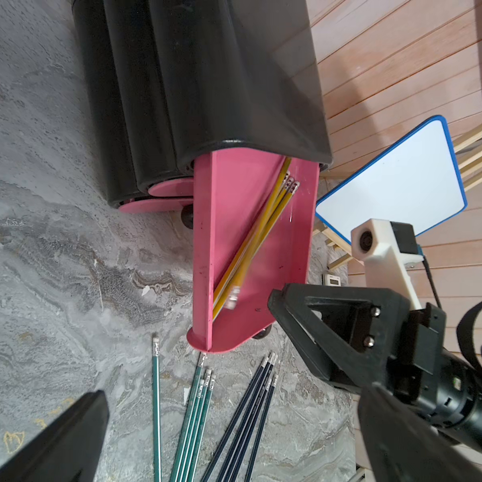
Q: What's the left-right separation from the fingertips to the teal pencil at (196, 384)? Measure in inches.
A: Left by 1.8 in.
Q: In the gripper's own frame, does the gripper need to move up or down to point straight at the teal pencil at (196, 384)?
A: Down.
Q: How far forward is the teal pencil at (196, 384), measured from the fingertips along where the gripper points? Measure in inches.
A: Approx. 6.5 in.
